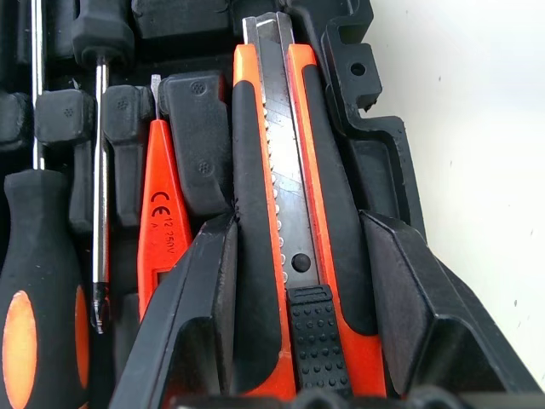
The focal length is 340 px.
Can you tell how far the utility knife at pixel 285,255 is from the camera? 88 mm
Can you tell how far pixel 222,163 is from the camera? 105 mm
Can you tell how far pixel 303,214 is from the camera? 92 mm
Can you tell how far the slim orange tester screwdriver at pixel 162,229 is from the camera? 97 mm
Can you tell how far pixel 306,21 is from the camera? 116 mm
Can you tell how far pixel 370,16 is from the camera? 110 mm
Checking: how far is pixel 127,179 from my camera right now? 103 mm
